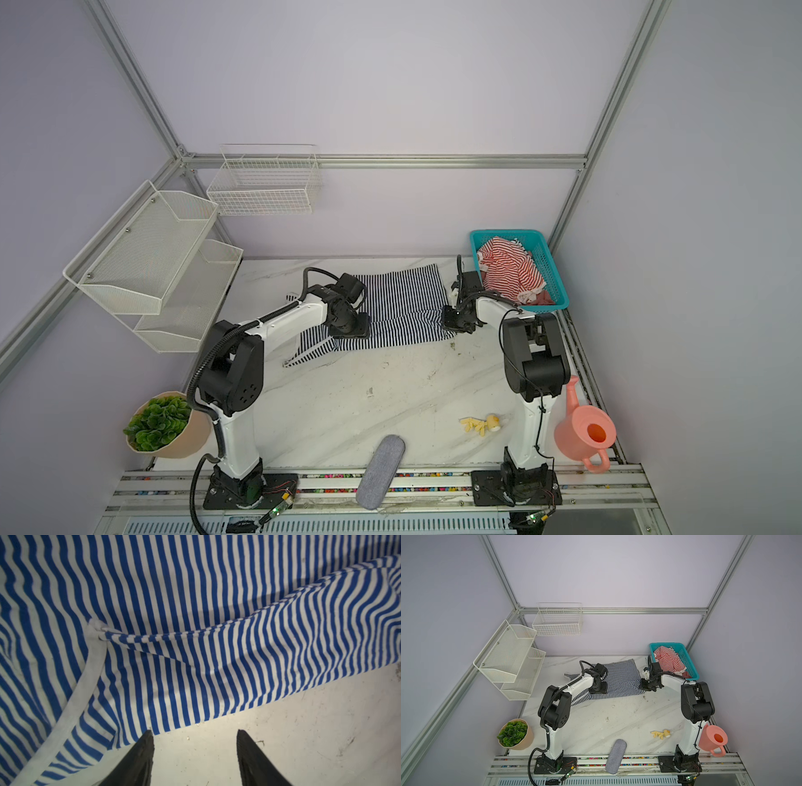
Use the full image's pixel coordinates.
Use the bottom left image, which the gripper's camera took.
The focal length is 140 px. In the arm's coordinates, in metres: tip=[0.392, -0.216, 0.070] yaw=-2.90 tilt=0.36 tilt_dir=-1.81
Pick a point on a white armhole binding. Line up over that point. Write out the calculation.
White armhole binding: at (87, 687)
Where the gripper would land: (190, 706)
Offset right in the image ≈ -0.090 m
Offset up in the image ≈ 0.023 m
Image right, in the arm's axes = (cos(yaw), sin(yaw)) = (cos(-2.90), sin(-2.90)) = (-0.971, -0.239)
Image up, in the arm's axes = (-sin(yaw), cos(yaw)) = (0.239, -0.971)
Move = offset right × image right + offset up × image up = -0.090 × (-0.971, -0.239) + 0.023 × (0.239, -0.971) = (0.093, -0.001) m
Target = tip + move = (0.392, -0.216) + (0.093, -0.001) = (0.485, -0.217) m
Length of the move = √(0.093² + (-0.001)²) = 0.093 m
Lined up already (within 0.02 m)? 0.093 ≥ 0.02, so no
